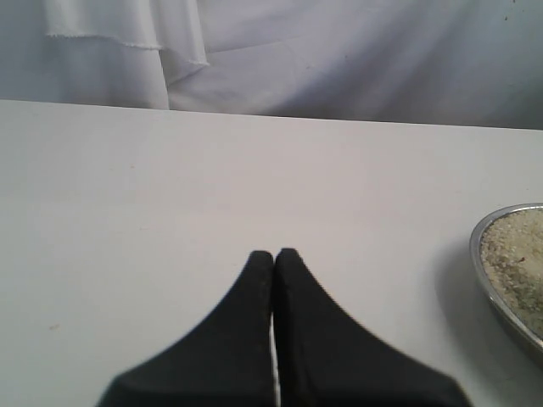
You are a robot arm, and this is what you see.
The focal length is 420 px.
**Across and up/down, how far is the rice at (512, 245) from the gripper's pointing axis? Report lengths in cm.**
It's 20.7 cm to the right and 10.5 cm down in the gripper's frame.

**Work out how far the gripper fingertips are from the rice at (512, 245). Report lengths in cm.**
32.1 cm, roughly.

